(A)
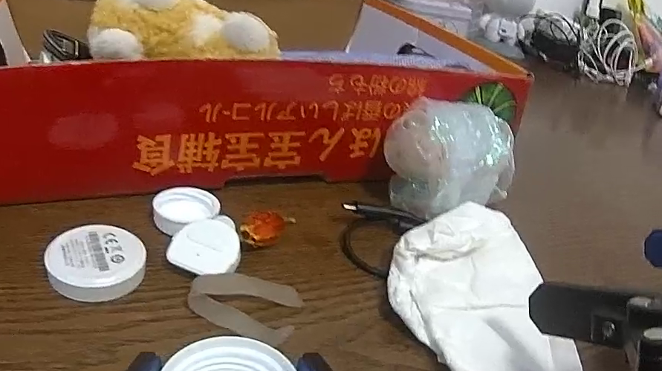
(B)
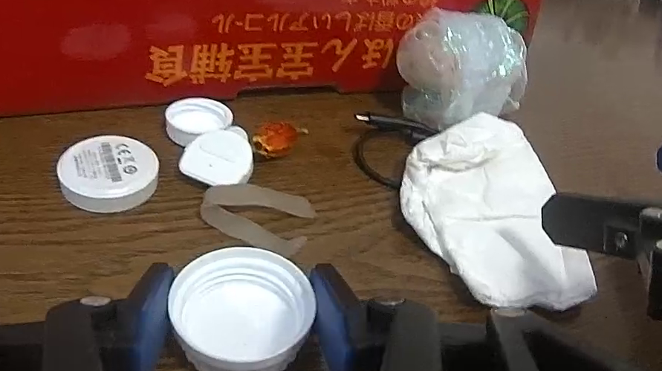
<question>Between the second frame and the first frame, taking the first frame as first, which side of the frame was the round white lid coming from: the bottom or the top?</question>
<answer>The bottom</answer>
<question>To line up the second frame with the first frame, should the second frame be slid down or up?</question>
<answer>Down</answer>
